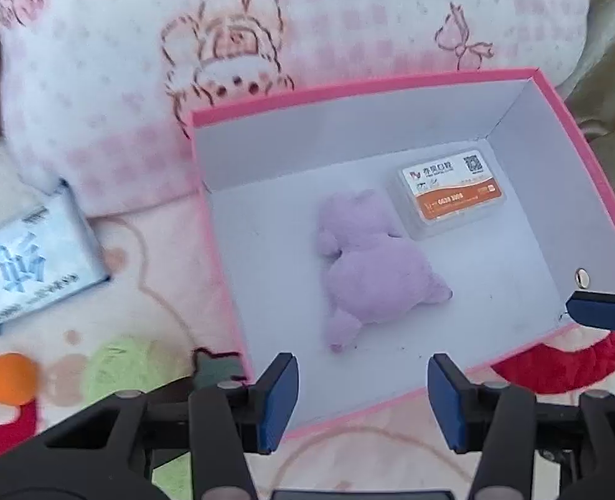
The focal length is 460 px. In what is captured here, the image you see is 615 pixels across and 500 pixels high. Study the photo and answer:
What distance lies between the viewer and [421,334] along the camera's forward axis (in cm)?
35.1

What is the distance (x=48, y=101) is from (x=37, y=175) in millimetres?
60

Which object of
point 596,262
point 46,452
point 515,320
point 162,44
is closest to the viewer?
point 46,452

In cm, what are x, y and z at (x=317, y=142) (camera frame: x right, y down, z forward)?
(0.7, -8.3, 35.7)

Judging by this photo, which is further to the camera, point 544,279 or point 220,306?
point 544,279

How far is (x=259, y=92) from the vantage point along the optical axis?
335 millimetres

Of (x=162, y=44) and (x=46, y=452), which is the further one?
(x=162, y=44)

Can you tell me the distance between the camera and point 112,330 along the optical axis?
0.328 meters

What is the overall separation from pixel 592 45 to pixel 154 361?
747 mm

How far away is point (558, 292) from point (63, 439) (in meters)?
0.406

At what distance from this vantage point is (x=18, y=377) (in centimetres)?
28.3

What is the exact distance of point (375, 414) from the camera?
32.6 centimetres

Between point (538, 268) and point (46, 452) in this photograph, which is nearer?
point (46, 452)

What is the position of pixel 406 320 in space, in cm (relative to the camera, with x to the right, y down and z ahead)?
(7.6, 5.5, 35.4)

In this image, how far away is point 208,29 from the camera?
30.1cm

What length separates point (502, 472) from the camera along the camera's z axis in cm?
6.1

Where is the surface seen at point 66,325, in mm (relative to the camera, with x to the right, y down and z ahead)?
(-189, 57, 324)

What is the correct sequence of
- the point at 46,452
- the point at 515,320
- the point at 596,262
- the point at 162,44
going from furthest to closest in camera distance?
1. the point at 515,320
2. the point at 596,262
3. the point at 162,44
4. the point at 46,452

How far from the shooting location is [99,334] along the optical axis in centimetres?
32.5

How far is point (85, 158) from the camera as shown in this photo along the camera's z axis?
31.0cm

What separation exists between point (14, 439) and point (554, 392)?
442 mm

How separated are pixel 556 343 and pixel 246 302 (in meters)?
0.264

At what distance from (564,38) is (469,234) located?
25.9 centimetres
